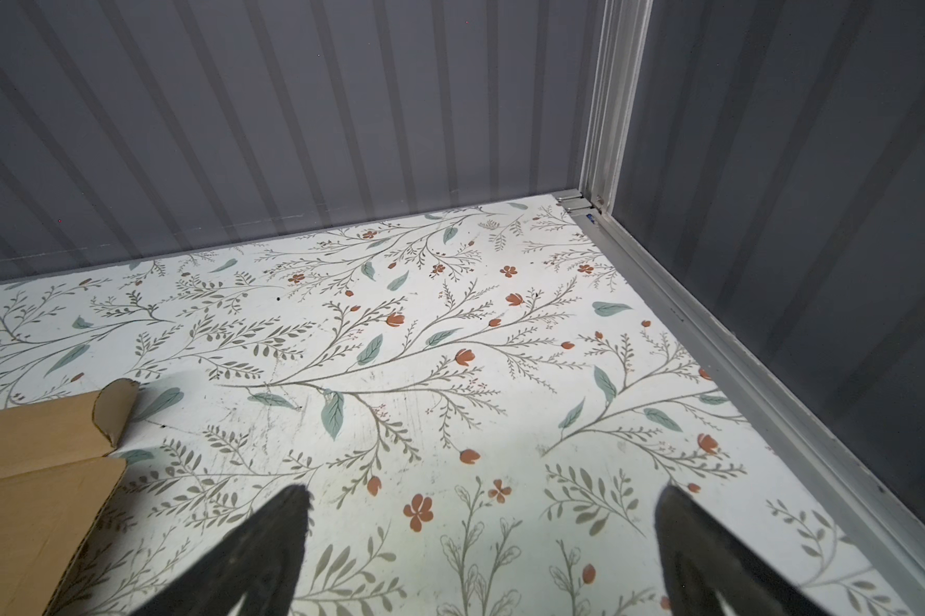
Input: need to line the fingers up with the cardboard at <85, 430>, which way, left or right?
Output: left
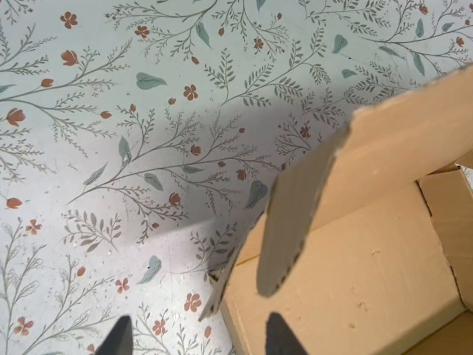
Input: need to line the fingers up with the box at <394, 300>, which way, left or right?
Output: right
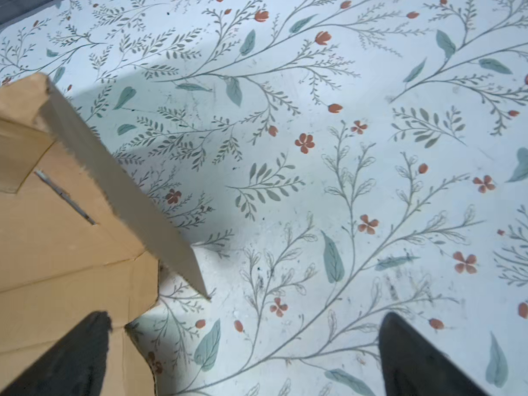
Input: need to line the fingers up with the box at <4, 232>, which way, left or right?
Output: left
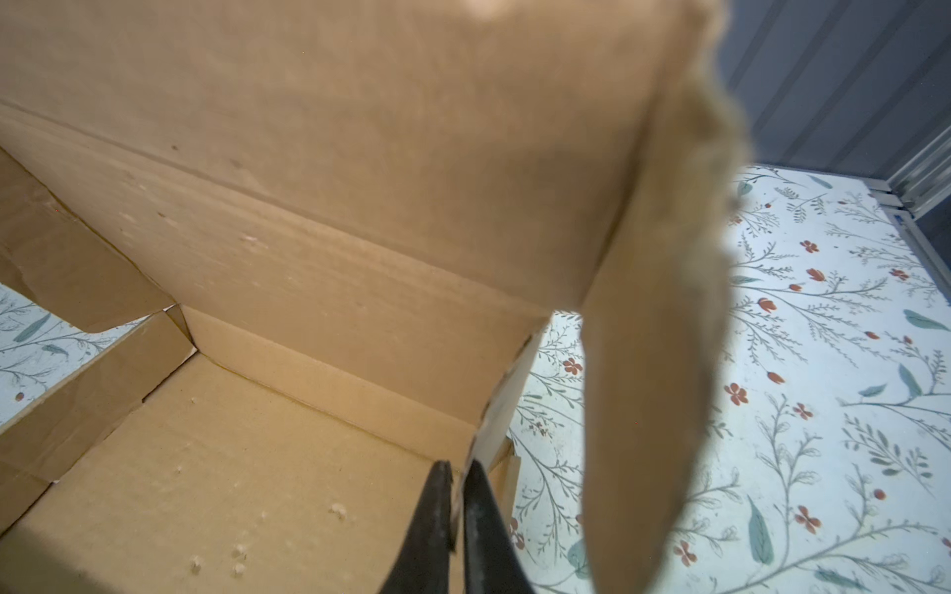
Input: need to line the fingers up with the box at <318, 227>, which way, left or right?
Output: left
